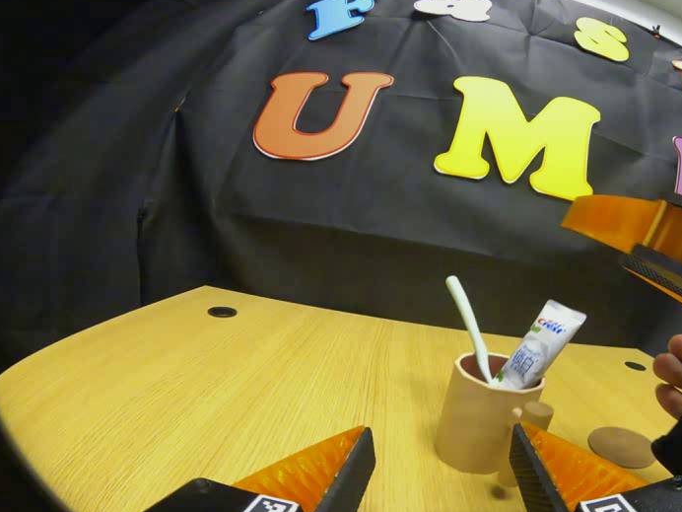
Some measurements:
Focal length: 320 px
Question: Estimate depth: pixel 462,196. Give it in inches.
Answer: About 22.1 inches.

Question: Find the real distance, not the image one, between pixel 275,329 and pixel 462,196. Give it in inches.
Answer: I'd say 16.8 inches.

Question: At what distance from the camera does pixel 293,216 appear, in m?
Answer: The depth is 0.637 meters.

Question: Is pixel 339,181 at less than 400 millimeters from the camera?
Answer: No

